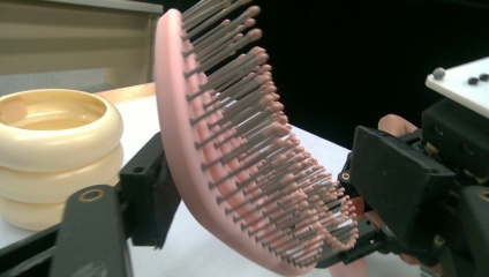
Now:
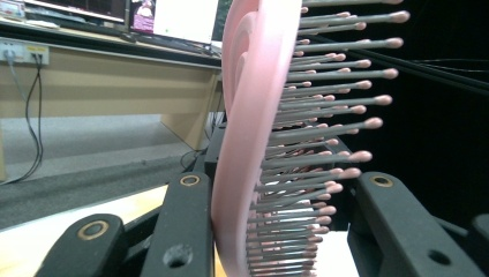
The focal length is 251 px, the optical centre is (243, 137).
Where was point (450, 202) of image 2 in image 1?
[380, 108]
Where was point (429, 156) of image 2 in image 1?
[361, 67]
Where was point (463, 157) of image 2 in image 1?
[388, 62]
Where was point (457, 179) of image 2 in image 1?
[385, 84]
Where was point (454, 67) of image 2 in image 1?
out of view
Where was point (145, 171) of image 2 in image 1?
hidden
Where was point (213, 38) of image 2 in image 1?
out of view
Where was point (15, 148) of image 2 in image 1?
out of view
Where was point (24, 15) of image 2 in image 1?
out of view
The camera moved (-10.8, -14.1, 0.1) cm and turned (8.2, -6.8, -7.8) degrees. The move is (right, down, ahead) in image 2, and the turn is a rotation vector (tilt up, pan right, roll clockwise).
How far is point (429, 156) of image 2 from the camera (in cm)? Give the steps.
Same point in image 1: (361, 67)
Lens distortion: small
With the camera's turn undone = (361, 67) rotated by (-8.2, 6.8, 7.8) degrees = (403, 120)
Parallax in y = 120 - 156 = -36 px
Pixels from centre = 120 - 137 = -17 px
Depth = (focal length × move down - pixels from centre × move ahead) / parallax = (251 × (-14.1) - (-17) × 0.1) / (-36) = (-3539.1 - (-1.7)) / (-36) = -3537.4 / (-36) = 98.3 cm
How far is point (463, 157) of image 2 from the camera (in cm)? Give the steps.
Same point in image 1: (388, 62)
Lens distortion: small
With the camera's turn undone = (388, 62) rotated by (-8.2, 6.8, 7.8) degrees = (433, 118)
Parallax in y = 118 - 157 = -39 px
Pixels from centre = 118 - 137 = -19 px
Depth = (focal length × move down - pixels from centre × move ahead) / parallax = (251 × (-14.1) - (-19) × 0.1) / (-39) = (-3539.1 - (-1.9)) / (-39) = -3537.2 / (-39) = 90.7 cm
